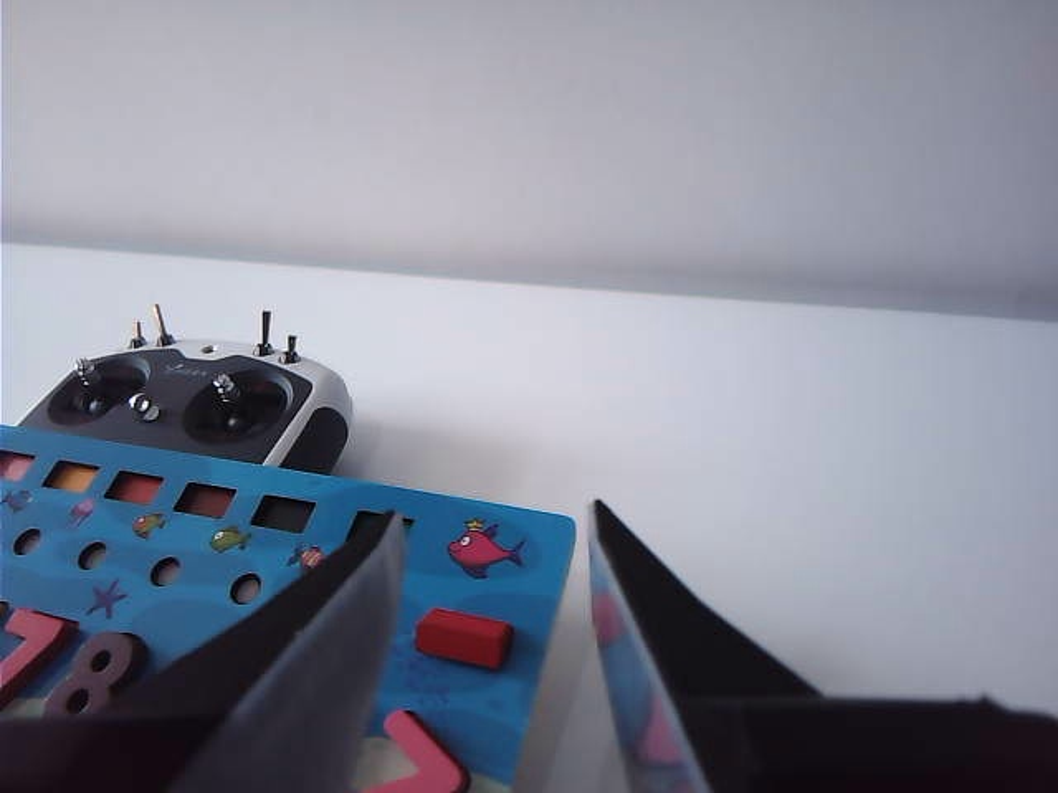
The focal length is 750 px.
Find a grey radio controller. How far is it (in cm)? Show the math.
Pixel: (190, 405)
Edges: (84, 360), (351, 401)
Span in pixels = sqrt((351 - 84)^2 + (401 - 360)^2) = 270 px
Actual span ≈ 14.8 cm
Depth = focal length * actual span / span in pixels = 750 * 14.8 / 270 = 41.1 cm
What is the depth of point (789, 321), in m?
0.50
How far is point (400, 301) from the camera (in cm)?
57.6
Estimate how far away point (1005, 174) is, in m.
0.45
